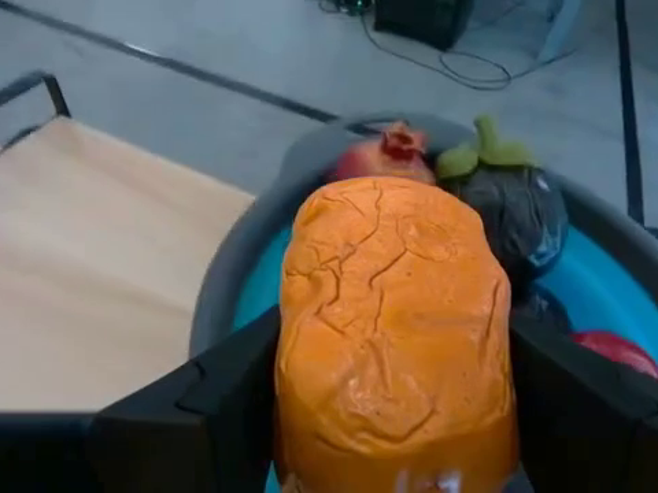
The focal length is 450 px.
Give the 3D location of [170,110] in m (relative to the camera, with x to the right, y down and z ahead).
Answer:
(-0.620, -0.536, 1.779)

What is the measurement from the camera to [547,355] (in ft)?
0.251

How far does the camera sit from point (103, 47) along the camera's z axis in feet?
6.551

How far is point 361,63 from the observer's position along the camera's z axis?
2.188 metres

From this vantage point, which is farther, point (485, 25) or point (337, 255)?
point (485, 25)

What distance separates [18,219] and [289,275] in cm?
23.7

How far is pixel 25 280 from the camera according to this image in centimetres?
23.5

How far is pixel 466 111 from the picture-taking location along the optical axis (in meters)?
2.033

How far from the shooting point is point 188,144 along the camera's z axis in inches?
65.80

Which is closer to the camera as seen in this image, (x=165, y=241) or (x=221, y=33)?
(x=165, y=241)

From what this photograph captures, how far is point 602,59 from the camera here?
2.526 metres

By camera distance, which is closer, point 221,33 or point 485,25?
point 221,33

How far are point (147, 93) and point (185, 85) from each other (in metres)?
0.159

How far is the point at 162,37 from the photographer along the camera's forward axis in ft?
6.899

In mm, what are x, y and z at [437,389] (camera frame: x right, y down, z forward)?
(18, 24, 73)

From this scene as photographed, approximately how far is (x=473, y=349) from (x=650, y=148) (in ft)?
8.202

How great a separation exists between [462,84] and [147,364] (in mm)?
2275

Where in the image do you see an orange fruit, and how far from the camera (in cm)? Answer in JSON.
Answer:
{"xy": [388, 399], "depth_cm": 7.1}
